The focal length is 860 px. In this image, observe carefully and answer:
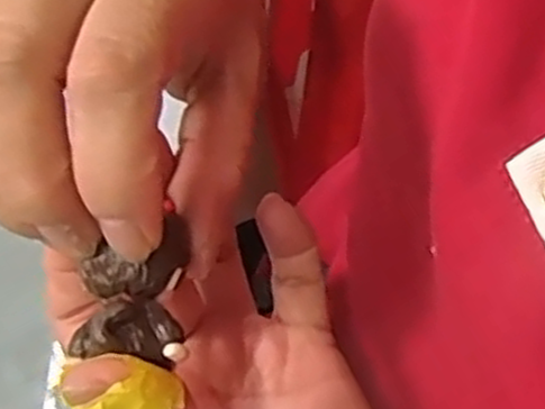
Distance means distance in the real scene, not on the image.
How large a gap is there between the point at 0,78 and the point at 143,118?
0.090 feet

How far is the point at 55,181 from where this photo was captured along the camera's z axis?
0.581 ft

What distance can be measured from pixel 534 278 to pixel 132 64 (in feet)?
0.309

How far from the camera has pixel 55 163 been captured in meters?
0.176

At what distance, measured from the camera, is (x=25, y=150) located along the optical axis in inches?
6.81

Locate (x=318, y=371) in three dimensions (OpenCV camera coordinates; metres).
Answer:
(0.014, 0.049, 0.252)

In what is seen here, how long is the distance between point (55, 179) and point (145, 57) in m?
0.031

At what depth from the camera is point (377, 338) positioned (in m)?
0.245

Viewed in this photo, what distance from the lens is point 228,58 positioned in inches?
8.65

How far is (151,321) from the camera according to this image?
0.632ft

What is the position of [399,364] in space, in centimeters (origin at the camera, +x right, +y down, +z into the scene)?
(3.5, 4.4, 23.6)

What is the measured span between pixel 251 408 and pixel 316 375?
21 millimetres

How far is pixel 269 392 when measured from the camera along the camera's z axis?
0.817 ft

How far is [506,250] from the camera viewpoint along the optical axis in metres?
0.188

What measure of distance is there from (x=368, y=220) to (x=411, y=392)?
49 mm

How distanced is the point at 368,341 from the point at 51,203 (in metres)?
0.108

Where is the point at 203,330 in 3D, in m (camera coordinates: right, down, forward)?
(-0.019, 0.036, 0.245)

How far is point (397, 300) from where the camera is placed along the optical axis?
0.231 metres
